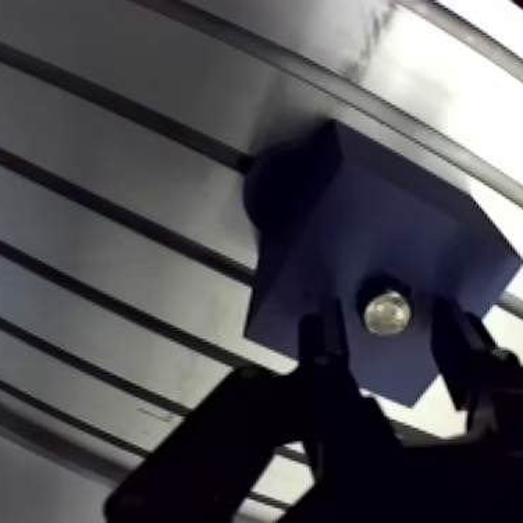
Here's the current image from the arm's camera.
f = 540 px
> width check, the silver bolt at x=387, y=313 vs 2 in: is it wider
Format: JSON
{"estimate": false}
